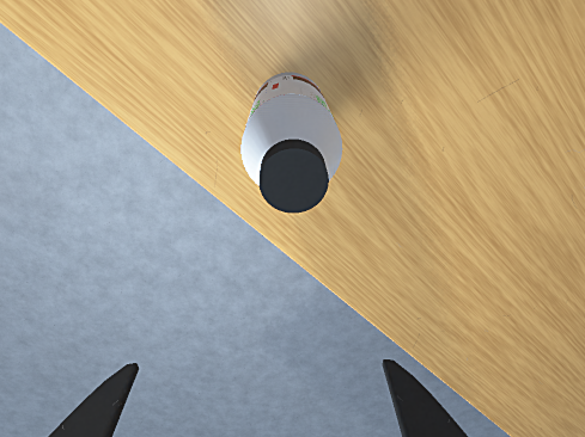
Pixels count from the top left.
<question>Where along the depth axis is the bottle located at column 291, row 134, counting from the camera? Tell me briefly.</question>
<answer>About 0.17 m from the camera.</answer>
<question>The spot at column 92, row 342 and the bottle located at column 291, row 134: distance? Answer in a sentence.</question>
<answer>They're about 1.70 m apart.</answer>
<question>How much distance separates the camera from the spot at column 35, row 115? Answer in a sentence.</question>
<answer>It's 1.09 m away.</answer>
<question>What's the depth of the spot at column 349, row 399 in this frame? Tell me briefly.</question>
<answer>About 1.75 m.</answer>
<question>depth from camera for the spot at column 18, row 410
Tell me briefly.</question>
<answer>About 1.75 m from the camera.</answer>
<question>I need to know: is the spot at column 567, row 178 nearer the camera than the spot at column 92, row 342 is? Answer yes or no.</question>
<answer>Yes</answer>
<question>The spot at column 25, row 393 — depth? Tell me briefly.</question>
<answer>1.69 m.</answer>
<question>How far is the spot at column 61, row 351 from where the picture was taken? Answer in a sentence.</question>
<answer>The spot at column 61, row 351 sits about 1.56 m away.</answer>
